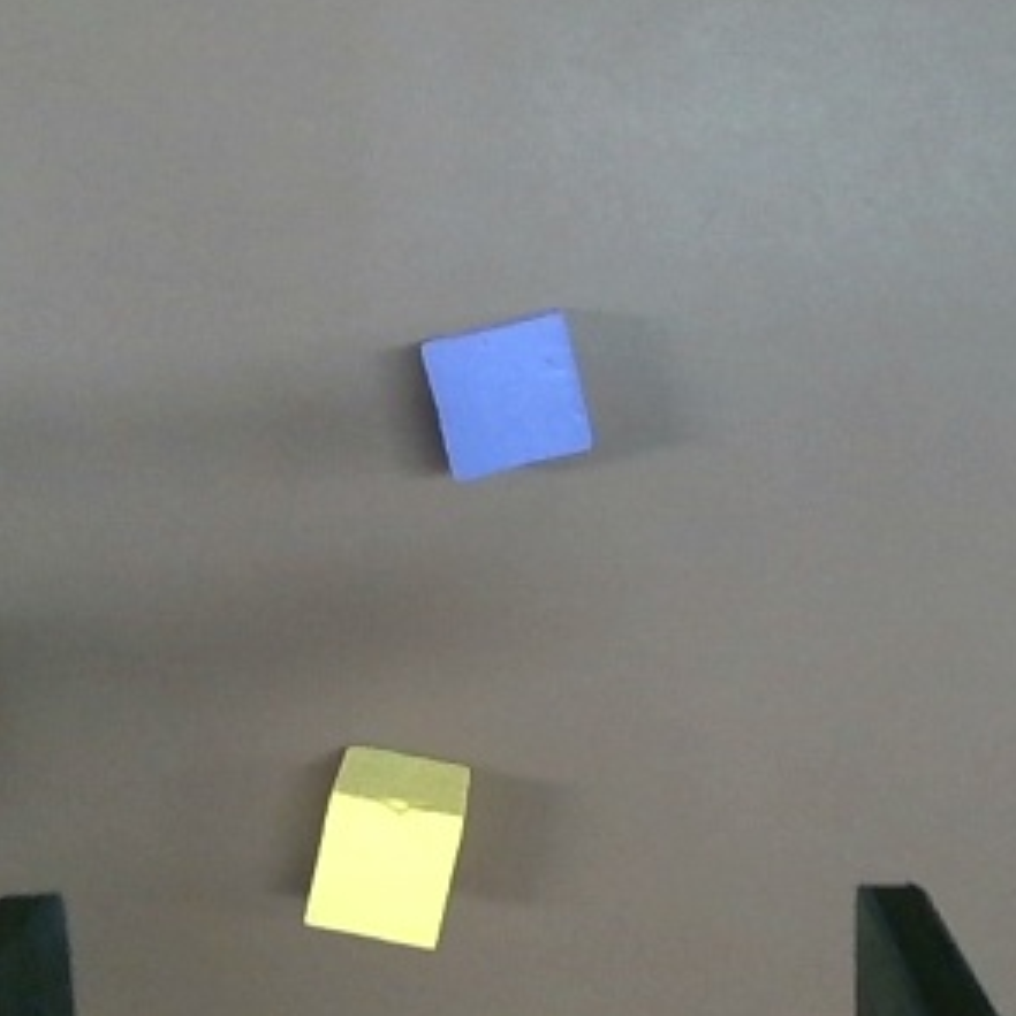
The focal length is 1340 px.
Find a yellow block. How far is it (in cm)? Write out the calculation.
Location: (388, 851)
Edge pixels: (370, 935), (408, 759)
Apparent size = √((408 − 370)² + (935 − 759)²) = 180 px
Real size ≈ 7.7 cm
Depth = focal length × real size ÷ apparent size = 1340 × 7.7 ÷ 180 = 57.3 cm
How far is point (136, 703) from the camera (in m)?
0.628
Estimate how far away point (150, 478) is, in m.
0.614
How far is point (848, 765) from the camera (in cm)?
63.3
